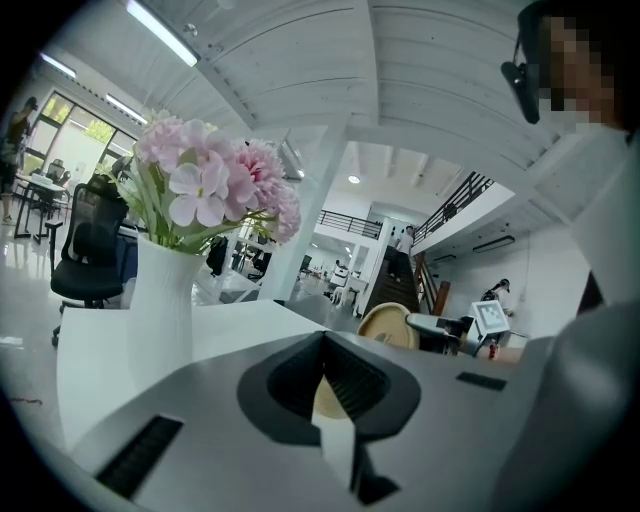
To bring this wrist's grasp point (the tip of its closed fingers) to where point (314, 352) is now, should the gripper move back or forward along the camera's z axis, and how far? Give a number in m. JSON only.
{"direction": "back", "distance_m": 0.022}

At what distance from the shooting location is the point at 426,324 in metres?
0.226

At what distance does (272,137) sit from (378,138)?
4.696ft

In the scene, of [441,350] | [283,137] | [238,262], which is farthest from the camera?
[238,262]

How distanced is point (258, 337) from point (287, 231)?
41.2 centimetres

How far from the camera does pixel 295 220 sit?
0.136 metres

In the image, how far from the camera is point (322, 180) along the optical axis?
1.349 meters

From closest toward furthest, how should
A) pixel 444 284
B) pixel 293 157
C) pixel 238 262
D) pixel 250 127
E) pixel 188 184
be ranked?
pixel 188 184, pixel 293 157, pixel 250 127, pixel 444 284, pixel 238 262

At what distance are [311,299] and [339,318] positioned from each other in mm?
1474

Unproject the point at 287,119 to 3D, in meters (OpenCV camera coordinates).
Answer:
(-0.461, -1.966, 1.697)

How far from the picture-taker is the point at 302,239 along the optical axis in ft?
4.453

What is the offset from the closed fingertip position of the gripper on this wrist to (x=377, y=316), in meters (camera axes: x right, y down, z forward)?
(0.124, 0.085, 0.210)

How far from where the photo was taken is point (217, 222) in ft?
0.257

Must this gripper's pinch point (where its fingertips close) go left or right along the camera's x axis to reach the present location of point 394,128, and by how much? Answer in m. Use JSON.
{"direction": "right", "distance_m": 0.820}

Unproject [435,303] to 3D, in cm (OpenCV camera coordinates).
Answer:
(231.1, 94.3, 251.1)

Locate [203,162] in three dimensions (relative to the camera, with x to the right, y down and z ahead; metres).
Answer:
(-0.068, -0.056, 0.067)

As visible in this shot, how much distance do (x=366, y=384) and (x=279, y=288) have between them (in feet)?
4.203

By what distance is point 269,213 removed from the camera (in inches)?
4.75

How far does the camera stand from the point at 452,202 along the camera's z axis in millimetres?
3017

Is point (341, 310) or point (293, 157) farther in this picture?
point (341, 310)

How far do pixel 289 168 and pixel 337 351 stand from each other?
165.4cm

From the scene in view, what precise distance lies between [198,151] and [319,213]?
148.1 cm

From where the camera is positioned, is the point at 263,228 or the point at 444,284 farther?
the point at 444,284

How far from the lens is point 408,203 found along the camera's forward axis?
15.221 ft

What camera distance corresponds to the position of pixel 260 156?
0.094 metres

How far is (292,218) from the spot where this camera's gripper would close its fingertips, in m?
0.096
